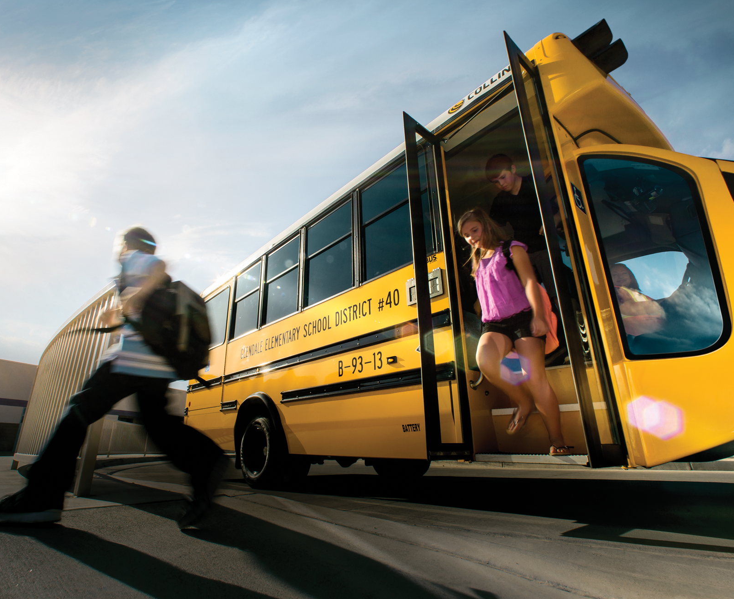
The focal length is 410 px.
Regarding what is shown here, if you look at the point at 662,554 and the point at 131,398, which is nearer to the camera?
the point at 662,554

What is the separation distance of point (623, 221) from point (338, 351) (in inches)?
105

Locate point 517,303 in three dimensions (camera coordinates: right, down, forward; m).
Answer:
(0.97, 0.02, 2.68)

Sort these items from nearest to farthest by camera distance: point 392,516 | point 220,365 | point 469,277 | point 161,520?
point 161,520 → point 392,516 → point 469,277 → point 220,365

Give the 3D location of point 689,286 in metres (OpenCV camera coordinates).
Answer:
(1.94, -0.08, 2.48)

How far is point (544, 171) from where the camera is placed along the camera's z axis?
240cm

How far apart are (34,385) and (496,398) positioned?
17.3 feet

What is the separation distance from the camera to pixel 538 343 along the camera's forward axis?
257cm

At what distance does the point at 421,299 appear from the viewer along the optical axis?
277cm

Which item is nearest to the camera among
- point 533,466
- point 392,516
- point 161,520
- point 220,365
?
point 161,520

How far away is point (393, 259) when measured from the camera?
3268 mm

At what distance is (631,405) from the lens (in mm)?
2086

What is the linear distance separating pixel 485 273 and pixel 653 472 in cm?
418

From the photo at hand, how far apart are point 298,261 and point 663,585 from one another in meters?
3.59

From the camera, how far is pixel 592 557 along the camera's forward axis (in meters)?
1.79

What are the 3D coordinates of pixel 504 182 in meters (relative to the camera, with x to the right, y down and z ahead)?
(1.04, -0.89, 3.12)

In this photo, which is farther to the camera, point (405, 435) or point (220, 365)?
point (220, 365)

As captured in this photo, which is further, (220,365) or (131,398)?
(220,365)

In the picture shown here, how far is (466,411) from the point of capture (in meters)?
2.65

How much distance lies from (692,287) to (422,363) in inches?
64.8

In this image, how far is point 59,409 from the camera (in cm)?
375

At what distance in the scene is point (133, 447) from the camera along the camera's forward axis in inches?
573

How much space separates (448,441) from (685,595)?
4.69 feet
